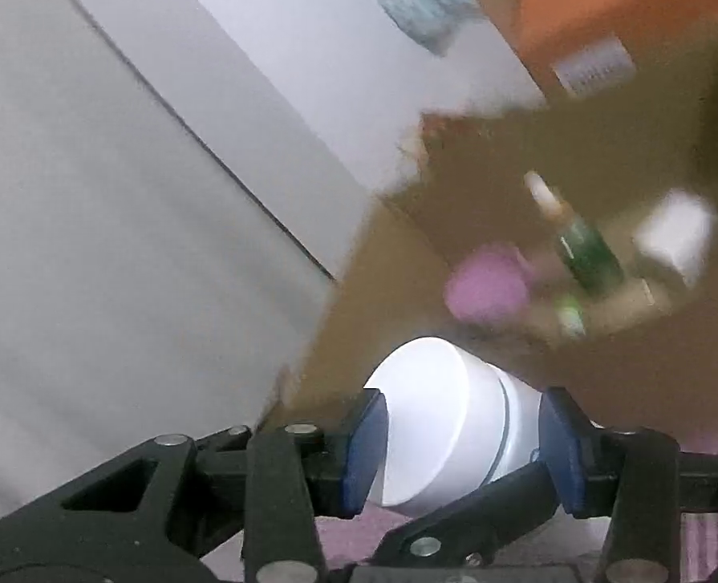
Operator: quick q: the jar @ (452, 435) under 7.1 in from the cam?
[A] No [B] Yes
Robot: B
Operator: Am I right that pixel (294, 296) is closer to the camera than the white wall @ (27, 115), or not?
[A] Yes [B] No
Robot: B
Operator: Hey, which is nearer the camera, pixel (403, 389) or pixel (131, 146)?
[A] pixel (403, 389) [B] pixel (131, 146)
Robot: A
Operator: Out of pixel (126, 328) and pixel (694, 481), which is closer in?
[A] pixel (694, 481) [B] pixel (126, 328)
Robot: A
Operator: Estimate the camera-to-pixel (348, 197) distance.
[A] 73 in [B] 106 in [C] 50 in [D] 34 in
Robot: C
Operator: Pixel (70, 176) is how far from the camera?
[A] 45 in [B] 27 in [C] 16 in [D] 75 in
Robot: A
